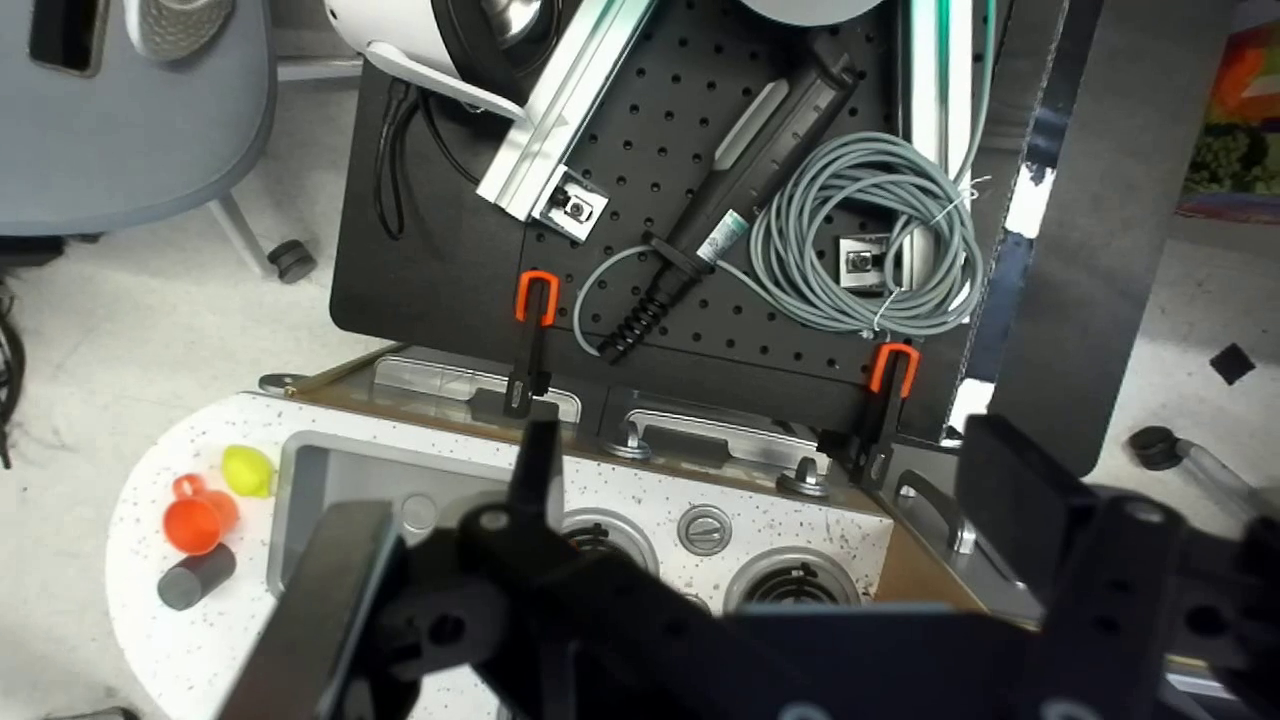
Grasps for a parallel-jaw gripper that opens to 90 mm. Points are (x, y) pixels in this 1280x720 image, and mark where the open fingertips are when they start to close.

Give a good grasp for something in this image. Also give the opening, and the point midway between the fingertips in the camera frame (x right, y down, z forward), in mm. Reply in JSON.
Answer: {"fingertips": [[841, 411], [902, 423]], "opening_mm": 48, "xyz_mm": [173, 42, 546]}

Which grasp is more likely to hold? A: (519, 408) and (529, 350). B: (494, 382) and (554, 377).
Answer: B

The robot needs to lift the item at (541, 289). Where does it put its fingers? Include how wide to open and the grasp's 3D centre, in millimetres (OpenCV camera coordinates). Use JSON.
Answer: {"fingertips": [[507, 336], [566, 341]], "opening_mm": 43, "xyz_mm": [-75, -17, 536]}

